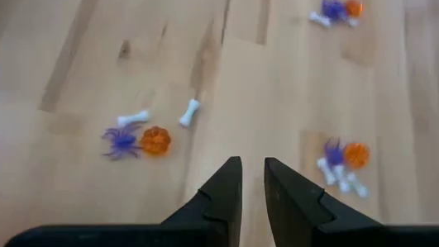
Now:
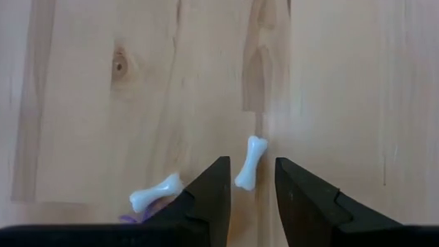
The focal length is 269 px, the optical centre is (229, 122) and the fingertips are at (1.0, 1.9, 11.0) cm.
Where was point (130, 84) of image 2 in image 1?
[129, 61]
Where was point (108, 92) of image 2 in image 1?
[115, 62]
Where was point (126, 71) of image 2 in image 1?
[128, 54]
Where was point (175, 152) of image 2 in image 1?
[148, 100]
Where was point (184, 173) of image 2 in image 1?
[151, 111]
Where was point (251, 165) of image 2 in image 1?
[190, 113]
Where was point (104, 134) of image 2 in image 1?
[108, 82]
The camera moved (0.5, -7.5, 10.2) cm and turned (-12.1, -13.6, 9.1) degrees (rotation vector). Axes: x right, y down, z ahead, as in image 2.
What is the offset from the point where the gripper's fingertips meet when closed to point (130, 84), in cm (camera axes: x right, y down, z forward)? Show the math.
In image 1: (129, 61)
Lens distortion: small
With the camera's turn undone = (129, 61) rotated by (12.1, 13.6, -9.1) degrees = (180, 16)
Parallax in y = 16 - 84 = -68 px
Pixels from centre = 16 - 122 = -106 px
Depth = (focal length · move down - pixels from centre · move ahead) / parallax = (269 · (-7.5) - (-106) · 10.2) / (-68) = (-2017.5 - (-1081.2)) / (-68) = -936.3 / (-68) = 13.8 cm
Right of the camera = (x - centre x) · depth / focal length = (130 - 229) · 13.8 / 269 = -5.1 cm
Down from the camera = (y - centre y) · depth / focal length = (84 - 122) · 13.8 / 269 = -1.9 cm
Offset = (right, down, depth) - fingertips = (-5.1, -1.9, 13.8) - (1.0, 1.9, 11.0) = (-6.1, -3.8, 2.8) cm
Between the fingers? no
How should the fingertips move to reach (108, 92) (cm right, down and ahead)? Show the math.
In image 1: (115, 62)
Lens distortion: small
With the camera's turn undone = (115, 62) rotated by (12.1, 13.6, -9.1) degrees = (168, 20)
Parallax in y = 20 - 92 = -72 px
Pixels from centre = 20 - 122 = -102 px
Depth = (focal length · move down - pixels from centre · move ahead) / parallax = (269 · (-7.5) - (-102) · 10.2) / (-72) = (-2017.5 - (-1040.4)) / (-72) = -977.1 / (-72) = 13.6 cm
Right of the camera = (x - centre x) · depth / focal length = (108 - 229) · 13.6 / 269 = -6.1 cm
Down from the camera = (y - centre y) · depth / focal length = (92 - 122) · 13.6 / 269 = -1.5 cm
Offset = (right, down, depth) - fingertips = (-6.1, -1.5, 13.6) - (1.0, 1.9, 11.0) = (-7.1, -3.4, 2.6) cm
Between the fingers? no
